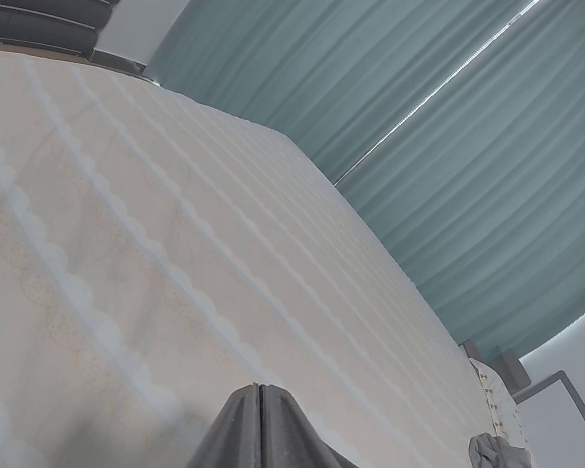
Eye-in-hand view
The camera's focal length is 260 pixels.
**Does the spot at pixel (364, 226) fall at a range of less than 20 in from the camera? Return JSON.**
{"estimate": false}

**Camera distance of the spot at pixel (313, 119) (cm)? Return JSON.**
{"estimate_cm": 144.5}

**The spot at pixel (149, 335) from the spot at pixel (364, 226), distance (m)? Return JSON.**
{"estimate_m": 1.049}

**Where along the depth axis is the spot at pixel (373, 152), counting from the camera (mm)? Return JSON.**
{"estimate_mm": 1392}

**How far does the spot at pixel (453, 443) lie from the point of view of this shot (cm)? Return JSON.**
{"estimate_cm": 37.9}

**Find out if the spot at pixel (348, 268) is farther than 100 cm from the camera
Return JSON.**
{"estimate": false}

